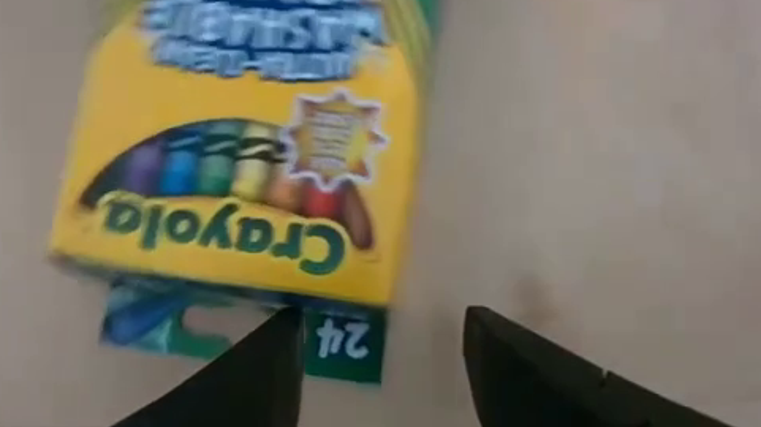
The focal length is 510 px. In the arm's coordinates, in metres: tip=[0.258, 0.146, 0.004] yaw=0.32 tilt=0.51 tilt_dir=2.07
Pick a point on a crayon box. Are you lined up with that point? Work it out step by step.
Crayon box: at (238, 190)
Where the gripper would land: (382, 324)
Offset right in the picture ≈ -0.029 m
Offset up in the picture ≈ 0.027 m
Picture right, in the arm's axes = (cos(yaw), sin(yaw)) = (cos(0.32), sin(0.32)) = (0.949, 0.315)
Picture up, in the arm's axes = (-sin(yaw), cos(yaw)) = (-0.315, 0.949)
Move = offset right × picture right + offset up × picture up = -0.029 × (0.949, 0.315) + 0.027 × (-0.315, 0.949) = (-0.036, 0.016) m
Goal = tip + move = (0.258, 0.146) + (-0.036, 0.016) = (0.222, 0.162) m
Length of the move = √((-0.036)² + 0.016²) = 0.039 m
Lined up (within 0.02 m)? 0.039 ≥ 0.02, so no
